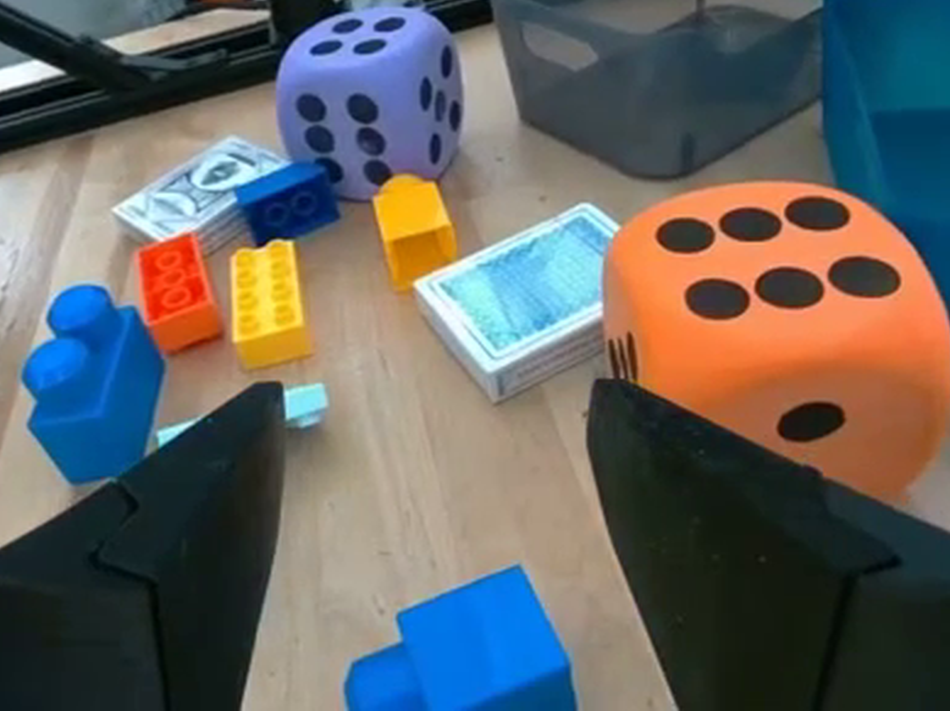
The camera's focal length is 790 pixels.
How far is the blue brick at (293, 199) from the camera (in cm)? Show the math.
Actual size ≈ 4.7 cm
Edges: (246, 219), (330, 185)
Size in pixels = √((330 - 246)² + (219 - 185)²) = 91 px
Depth = focal length · actual size / size in pixels = 790 · 4.7 / 91 = 40.8 cm
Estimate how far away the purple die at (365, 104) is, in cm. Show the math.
Actual size ≈ 9.8 cm
Edges: (278, 122), (460, 85)
Size in pixels = √((460 - 278)² + (122 - 85)²) = 186 px
Depth = focal length · actual size / size in pixels = 790 · 9.8 / 186 = 41.6 cm
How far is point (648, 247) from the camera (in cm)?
24.1
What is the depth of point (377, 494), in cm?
29.0
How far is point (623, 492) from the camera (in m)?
0.09
